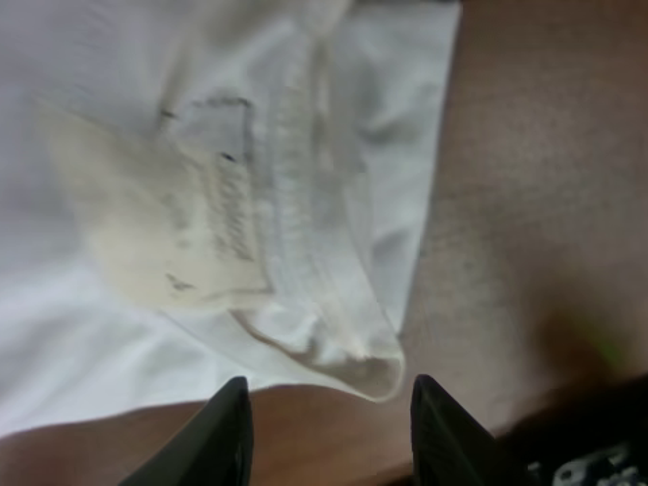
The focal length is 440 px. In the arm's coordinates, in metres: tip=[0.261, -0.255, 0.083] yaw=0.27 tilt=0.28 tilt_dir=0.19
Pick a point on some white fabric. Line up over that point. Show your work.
White fabric: at (31, 350)
Spot straight below the gripper: (268, 224)
Offset right in the picture ≈ -0.098 m
Offset up in the picture ≈ -0.047 m
Picture right, in the arm's axes = (cos(yaw), sin(yaw)) = (cos(0.27), sin(0.27)) = (0.964, 0.267)
Picture up, in the arm's axes = (-sin(yaw), cos(yaw)) = (-0.267, 0.964)
Move = offset right * picture right + offset up * picture up = -0.098 * (0.964, 0.267) + (-0.047) * (-0.267, 0.964) = (-0.082, -0.071) m
Goal = tip + move = (0.261, -0.255) + (-0.082, -0.071) = (0.179, -0.326) m
Length of the move = sqrt((-0.082)^2 + (-0.071)^2) = 0.108 m
Lined up already (within 0.02 m)? 0.108 >= 0.02, so no
